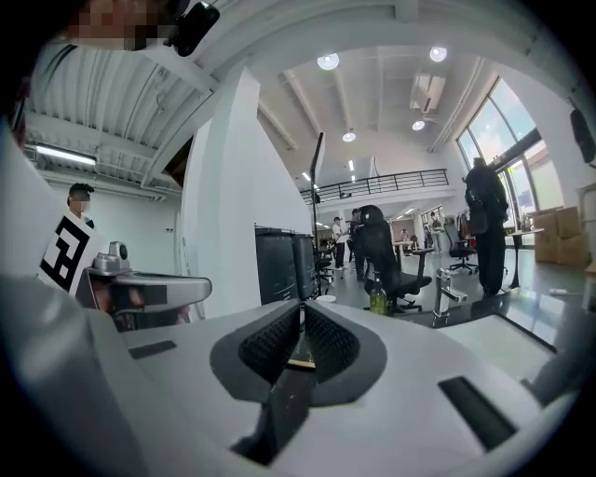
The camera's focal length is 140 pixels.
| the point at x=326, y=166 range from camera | 6.80 meters. |
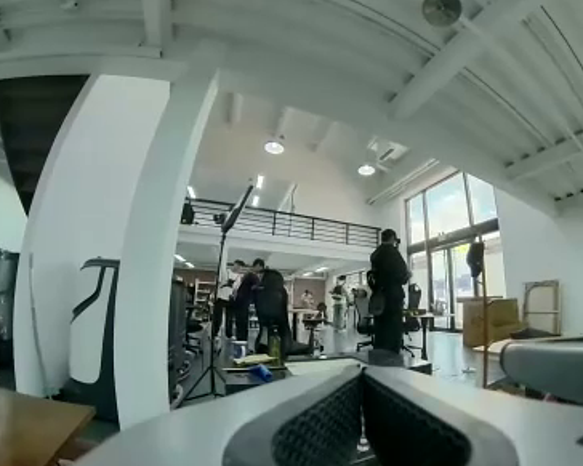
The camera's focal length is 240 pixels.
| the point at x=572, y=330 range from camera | 2.03 meters. |
